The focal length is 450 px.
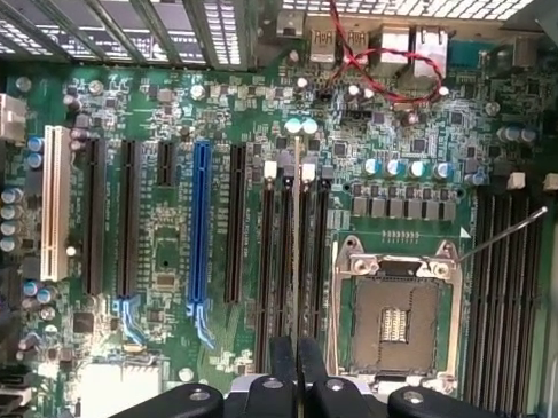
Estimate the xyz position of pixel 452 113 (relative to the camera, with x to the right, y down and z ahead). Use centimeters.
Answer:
(9.9, -5.4, 26.3)

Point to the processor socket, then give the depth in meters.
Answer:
(395, 326), 0.263 meters

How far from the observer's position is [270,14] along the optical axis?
22.5 cm

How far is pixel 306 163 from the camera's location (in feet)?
0.832

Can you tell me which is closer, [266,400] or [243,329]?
[266,400]

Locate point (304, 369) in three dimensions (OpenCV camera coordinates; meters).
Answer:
(0.007, 0.045, 0.126)

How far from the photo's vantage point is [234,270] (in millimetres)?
251

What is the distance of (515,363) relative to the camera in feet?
0.886

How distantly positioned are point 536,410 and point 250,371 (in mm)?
172

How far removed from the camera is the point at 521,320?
0.878 feet

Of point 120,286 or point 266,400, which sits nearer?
point 266,400

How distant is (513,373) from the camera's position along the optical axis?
10.64 inches

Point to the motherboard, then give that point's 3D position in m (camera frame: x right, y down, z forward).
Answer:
(160,229), at (-0.067, 0.012, 0.254)

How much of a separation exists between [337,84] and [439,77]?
0.055 metres

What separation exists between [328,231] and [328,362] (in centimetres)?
7.6

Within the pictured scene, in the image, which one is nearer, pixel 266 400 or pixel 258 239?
pixel 266 400

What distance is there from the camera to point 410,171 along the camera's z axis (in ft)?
0.844

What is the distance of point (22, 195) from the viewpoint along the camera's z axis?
24.7cm

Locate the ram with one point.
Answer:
[296, 315]

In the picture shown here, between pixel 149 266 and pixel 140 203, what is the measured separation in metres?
0.036
